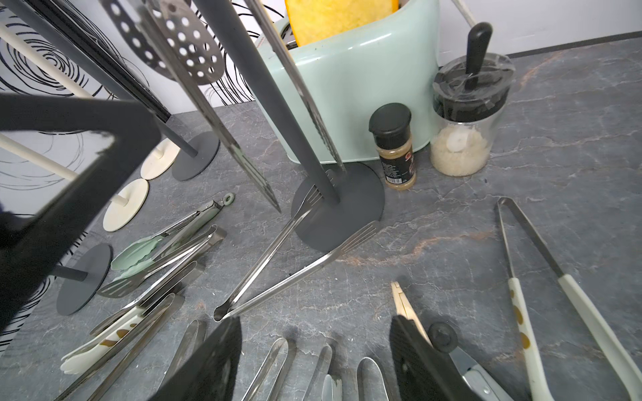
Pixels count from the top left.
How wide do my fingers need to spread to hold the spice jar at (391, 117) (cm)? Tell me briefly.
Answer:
Looks like 3.6 cm.
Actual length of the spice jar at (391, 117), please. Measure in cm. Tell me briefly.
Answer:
around 10.6 cm
